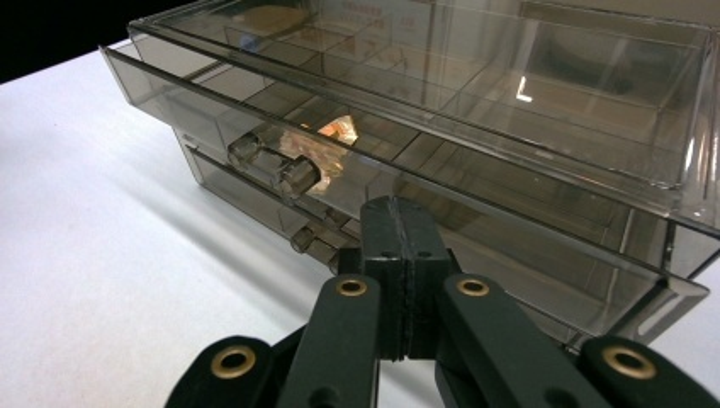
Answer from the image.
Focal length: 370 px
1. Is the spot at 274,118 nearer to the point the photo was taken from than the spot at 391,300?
Nope.
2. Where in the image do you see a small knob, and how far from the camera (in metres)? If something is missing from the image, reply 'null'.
284,170, 0.119 metres
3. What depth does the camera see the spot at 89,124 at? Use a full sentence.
The camera depth at the spot at 89,124 is 0.311 metres.
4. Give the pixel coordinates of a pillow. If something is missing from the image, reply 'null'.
null
